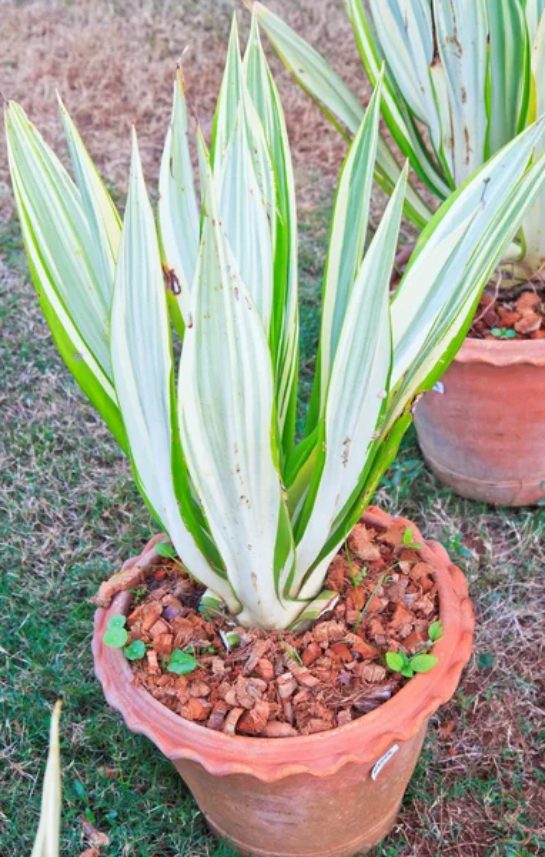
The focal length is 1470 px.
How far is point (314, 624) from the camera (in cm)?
138.1
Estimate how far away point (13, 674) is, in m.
1.65
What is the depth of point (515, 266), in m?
1.80
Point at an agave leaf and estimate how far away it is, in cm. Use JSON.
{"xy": [236, 429], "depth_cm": 115.8}
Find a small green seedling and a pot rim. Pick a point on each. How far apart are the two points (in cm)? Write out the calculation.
Small green seedling: at (410, 663), depth ≈ 130.7 cm
Pot rim: at (316, 744), depth ≈ 125.2 cm
Offset across the image ≈ 10.4 cm
Depth offset = 130.7 - 125.2 = 5.5 cm
Total distance = √(offset across the image² + depth offset²) = √(10.4² + 5.5²) = 11.8 cm
